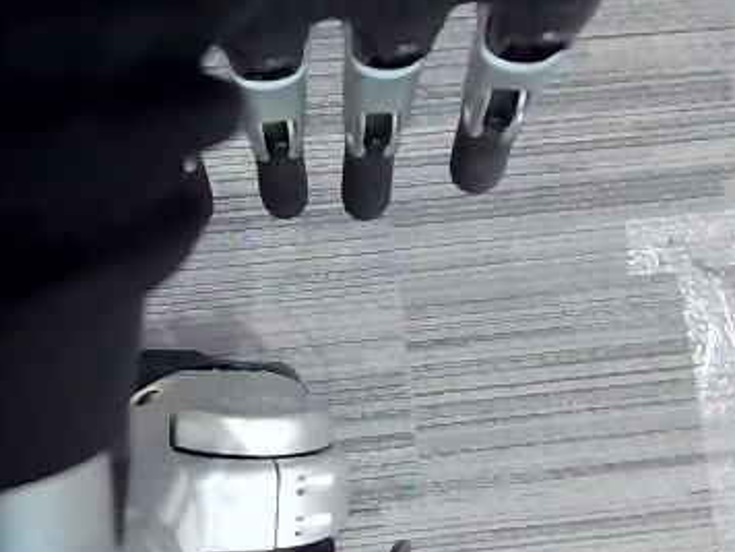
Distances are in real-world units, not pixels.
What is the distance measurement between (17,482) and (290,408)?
22.3 centimetres

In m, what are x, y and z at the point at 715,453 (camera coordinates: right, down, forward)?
(0.322, 0.169, 0.663)

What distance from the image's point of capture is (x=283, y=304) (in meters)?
0.60

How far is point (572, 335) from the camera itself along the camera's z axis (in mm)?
651

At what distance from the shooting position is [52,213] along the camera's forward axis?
0.07m

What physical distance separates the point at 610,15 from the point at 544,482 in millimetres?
449

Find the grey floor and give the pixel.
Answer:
(626, 484)

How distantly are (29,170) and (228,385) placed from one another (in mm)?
266

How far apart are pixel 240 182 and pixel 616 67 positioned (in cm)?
37.6

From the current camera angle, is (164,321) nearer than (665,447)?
Yes

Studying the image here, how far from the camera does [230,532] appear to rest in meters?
0.28

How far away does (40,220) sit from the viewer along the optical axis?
71 millimetres

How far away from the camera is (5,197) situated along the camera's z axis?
67 mm

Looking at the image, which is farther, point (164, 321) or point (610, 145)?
point (610, 145)

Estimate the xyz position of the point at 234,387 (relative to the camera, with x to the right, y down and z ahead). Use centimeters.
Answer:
(-6.7, 5.6, 32.0)

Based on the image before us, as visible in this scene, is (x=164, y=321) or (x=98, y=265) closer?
(x=98, y=265)

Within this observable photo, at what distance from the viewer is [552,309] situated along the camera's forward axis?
0.65m

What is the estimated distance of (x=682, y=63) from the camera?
27.59 inches
